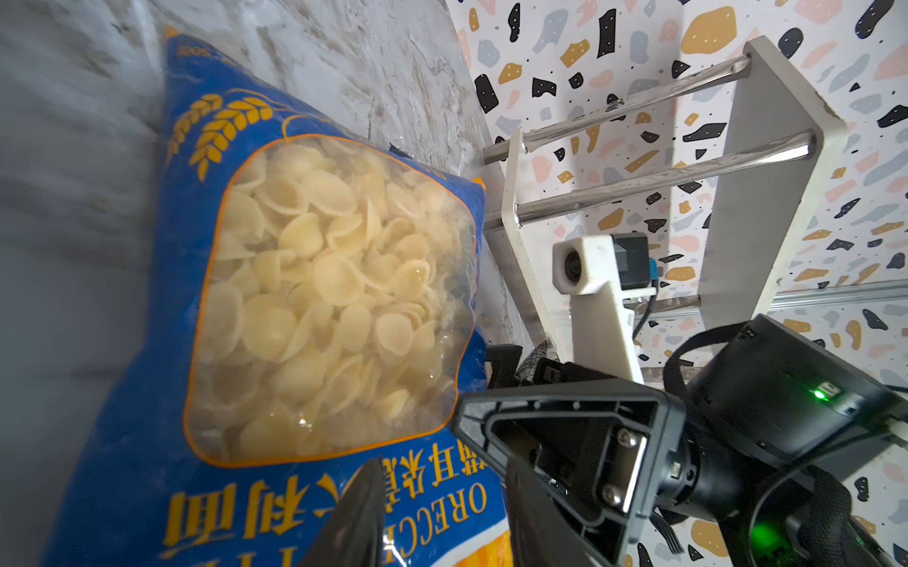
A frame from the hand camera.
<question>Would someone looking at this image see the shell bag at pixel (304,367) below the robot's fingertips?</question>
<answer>No.</answer>
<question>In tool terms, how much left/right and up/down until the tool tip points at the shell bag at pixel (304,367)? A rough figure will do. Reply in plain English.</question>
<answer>Needs 0.05 metres left and 0.02 metres up to point at the shell bag.</answer>
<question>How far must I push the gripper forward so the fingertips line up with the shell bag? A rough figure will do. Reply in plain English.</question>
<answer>0.03 metres from the fingertips.</answer>
